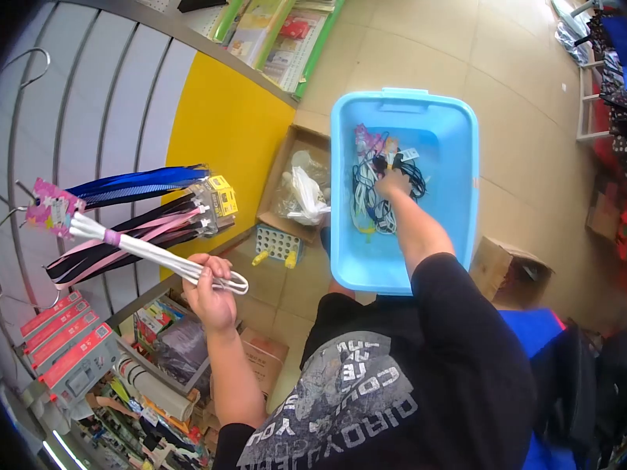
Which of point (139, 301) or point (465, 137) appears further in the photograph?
point (139, 301)

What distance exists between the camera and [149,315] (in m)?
1.709

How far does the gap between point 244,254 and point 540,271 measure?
5.892 feet

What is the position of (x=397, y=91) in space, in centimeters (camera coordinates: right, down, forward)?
(18.1, -32.1, 44.2)

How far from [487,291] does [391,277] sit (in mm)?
751

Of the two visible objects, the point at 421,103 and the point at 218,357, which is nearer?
the point at 218,357

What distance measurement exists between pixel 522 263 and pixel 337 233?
116.9 centimetres

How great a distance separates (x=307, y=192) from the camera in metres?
1.066

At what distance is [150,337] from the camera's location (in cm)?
221.9

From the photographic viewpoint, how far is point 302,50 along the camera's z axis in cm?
91.7

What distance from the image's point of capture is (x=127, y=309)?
511mm

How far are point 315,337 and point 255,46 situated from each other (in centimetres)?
103.4

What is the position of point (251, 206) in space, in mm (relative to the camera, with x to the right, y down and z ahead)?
(-313, -144, 1173)

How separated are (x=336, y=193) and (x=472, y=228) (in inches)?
13.07

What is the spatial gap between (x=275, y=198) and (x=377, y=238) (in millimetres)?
709

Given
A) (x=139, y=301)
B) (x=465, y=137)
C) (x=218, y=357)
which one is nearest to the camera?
(x=218, y=357)

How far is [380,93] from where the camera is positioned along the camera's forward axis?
458mm

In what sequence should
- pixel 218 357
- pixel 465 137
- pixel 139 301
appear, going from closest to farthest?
pixel 218 357 < pixel 465 137 < pixel 139 301

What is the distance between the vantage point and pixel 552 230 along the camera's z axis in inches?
60.07

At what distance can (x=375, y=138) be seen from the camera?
2.219 feet

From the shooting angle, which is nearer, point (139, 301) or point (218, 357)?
point (218, 357)

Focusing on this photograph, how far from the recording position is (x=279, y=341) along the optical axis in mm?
1680

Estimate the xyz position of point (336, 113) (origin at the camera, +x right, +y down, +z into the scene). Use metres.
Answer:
(0.046, -0.269, 0.479)
